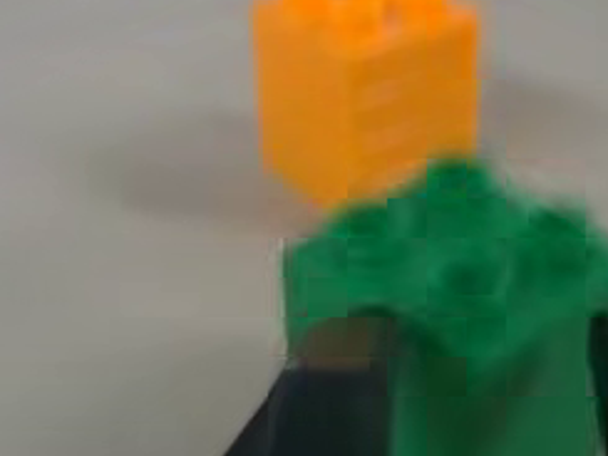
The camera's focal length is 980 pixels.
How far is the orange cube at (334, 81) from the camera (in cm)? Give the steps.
Real span ≈ 4.3 cm
Edge pixels: (257, 88), (477, 70)
Span in pixels = √((477 - 257)² + (88 - 70)²) = 221 px
Depth = focal length × real span / span in pixels = 980 × 4.3 / 221 = 19.1 cm
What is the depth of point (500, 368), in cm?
10.6
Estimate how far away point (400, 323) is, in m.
0.109
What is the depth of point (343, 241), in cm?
12.0
